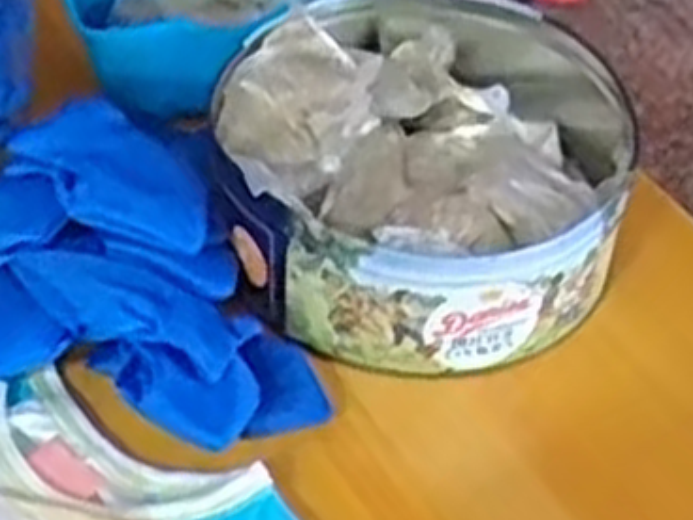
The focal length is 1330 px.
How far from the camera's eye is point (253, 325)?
566 millimetres

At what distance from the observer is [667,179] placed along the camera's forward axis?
1.380 m

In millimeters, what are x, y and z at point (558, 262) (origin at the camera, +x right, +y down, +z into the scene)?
(87, 1, 543)

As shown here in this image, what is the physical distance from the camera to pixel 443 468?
21.12 inches

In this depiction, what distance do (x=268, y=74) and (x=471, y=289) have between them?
0.150 m

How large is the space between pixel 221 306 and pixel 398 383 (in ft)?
0.271

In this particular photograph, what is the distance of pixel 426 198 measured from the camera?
1.791ft

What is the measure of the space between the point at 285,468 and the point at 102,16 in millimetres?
285

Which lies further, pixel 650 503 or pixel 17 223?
pixel 17 223

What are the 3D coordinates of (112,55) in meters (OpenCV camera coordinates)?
(-0.113, -0.098, 0.650)

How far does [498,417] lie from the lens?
0.550 m

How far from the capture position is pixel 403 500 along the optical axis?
1.730ft

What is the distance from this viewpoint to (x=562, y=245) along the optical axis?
53.4 cm

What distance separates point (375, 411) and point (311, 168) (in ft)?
0.363

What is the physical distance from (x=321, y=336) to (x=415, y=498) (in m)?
0.085

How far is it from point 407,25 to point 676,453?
0.259 metres

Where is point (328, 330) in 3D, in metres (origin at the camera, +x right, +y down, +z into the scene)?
(-0.008, 0.030, 0.566)

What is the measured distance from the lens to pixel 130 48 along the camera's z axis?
0.650 meters

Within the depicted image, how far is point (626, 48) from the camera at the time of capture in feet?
4.914
